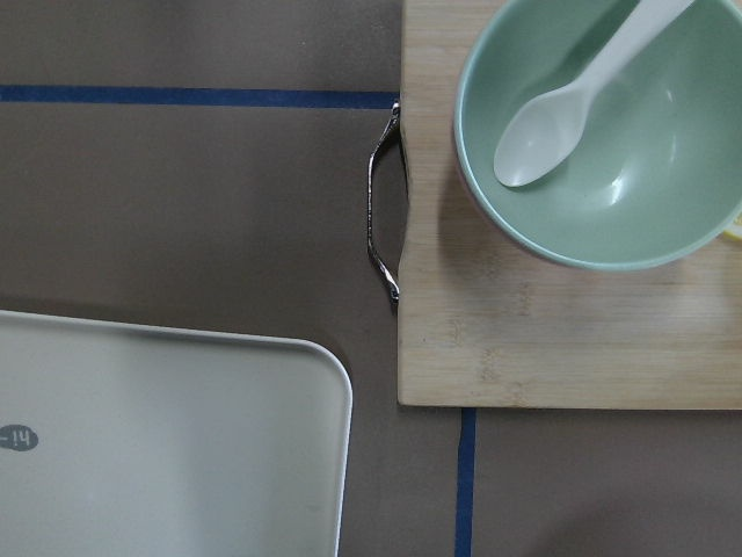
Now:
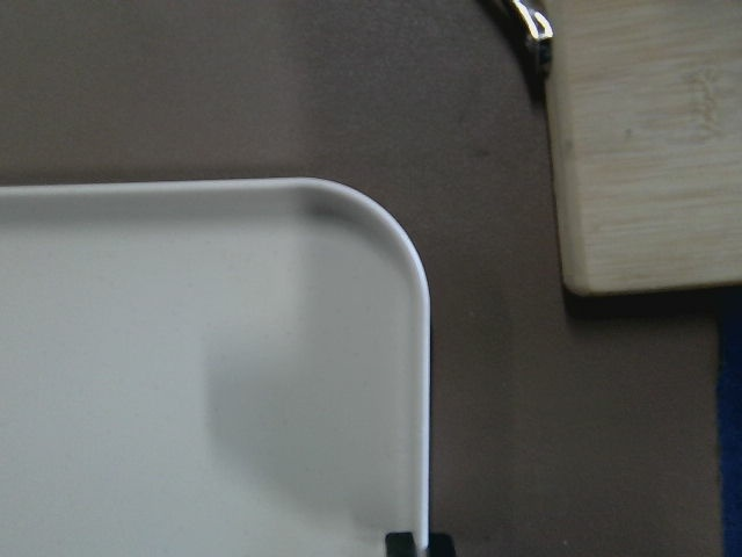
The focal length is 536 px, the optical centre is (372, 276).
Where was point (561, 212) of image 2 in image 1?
[396, 367]
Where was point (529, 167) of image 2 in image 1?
[386, 343]
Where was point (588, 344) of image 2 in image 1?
[403, 423]
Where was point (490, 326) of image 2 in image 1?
[362, 411]
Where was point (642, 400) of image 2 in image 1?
[423, 450]
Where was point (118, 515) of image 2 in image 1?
[170, 486]
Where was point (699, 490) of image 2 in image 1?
[443, 492]
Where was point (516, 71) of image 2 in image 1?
[385, 301]
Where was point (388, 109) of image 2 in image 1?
[327, 308]
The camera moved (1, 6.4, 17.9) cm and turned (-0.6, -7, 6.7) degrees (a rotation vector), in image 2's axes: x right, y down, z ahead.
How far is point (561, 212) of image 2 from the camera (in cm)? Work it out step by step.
Same point in image 1: (396, 367)
Lens distortion: small
Corrected for the turn = (396, 367) rotated by (0.6, 7, -6.7) degrees = (472, 355)
Shift in y = 355 - 212 = 143 px
Pixels from centre = 355 - 276 = 79 px
Depth = (focal length * move down - pixels from centre * move ahead) / shift = (536 * 6.4 - 79 * 17.9) / 143 = (3430.4 - 1414.1) / 143 = 2016.3 / 143 = 14.1 cm
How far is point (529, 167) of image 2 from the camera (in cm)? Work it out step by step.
Same point in image 1: (386, 343)
Lens distortion: small
Corrected for the turn = (386, 343) rotated by (0.6, 7, -6.7) degrees = (459, 332)
Shift in y = 332 - 167 = 165 px
Pixels from centre = 332 - 276 = 56 px
Depth = (focal length * move down - pixels from centre * move ahead) / shift = (536 * 6.4 - 56 * 17.9) / 165 = (3430.4 - 1002.4) / 165 = 2428 / 165 = 14.7 cm
